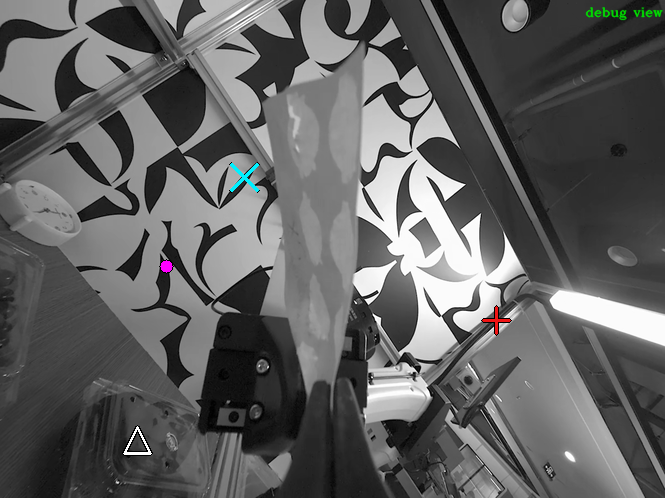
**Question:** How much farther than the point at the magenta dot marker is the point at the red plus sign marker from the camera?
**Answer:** 17.9 cm

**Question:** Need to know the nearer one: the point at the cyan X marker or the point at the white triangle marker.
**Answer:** the point at the white triangle marker

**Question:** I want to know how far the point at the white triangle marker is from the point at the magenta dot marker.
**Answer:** 39.0 cm

